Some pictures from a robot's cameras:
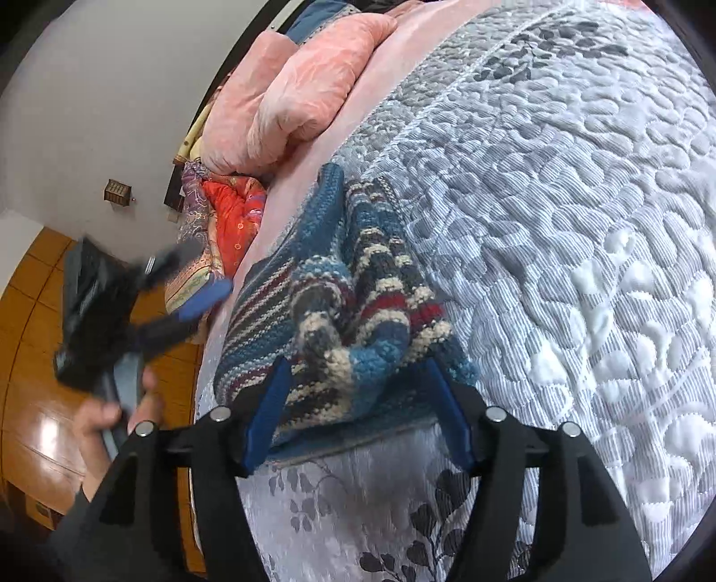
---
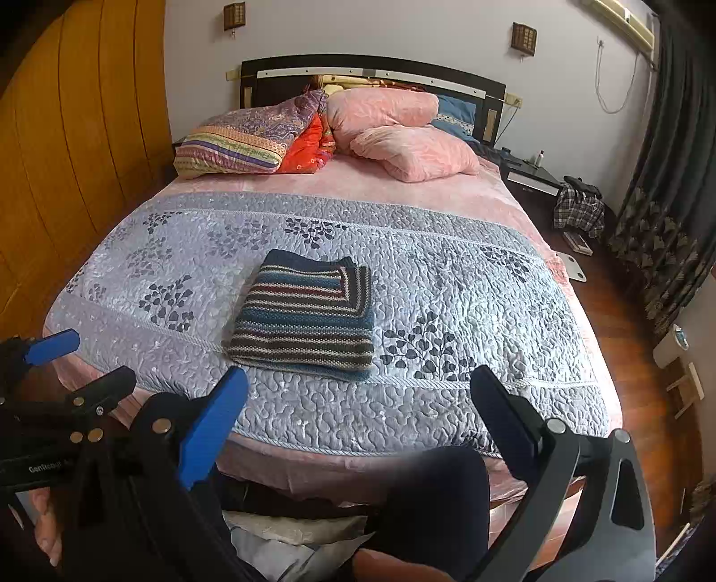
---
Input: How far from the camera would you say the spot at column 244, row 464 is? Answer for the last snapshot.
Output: From the lens, the spot at column 244, row 464 is about 43.2 cm away.
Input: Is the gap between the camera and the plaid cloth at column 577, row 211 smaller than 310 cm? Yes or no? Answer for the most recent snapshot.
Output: yes
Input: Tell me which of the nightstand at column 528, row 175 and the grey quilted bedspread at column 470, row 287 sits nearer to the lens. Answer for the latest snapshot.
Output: Comparing how far the nightstand at column 528, row 175 and the grey quilted bedspread at column 470, row 287 are from the camera, the nearer is the grey quilted bedspread.
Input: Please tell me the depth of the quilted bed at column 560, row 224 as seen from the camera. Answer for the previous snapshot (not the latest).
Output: The quilted bed at column 560, row 224 sits 11.2 cm from the camera.
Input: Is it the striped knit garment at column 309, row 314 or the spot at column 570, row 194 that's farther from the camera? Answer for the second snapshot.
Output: Of the striped knit garment at column 309, row 314 and the spot at column 570, row 194, the one with the larger depth is the spot at column 570, row 194.
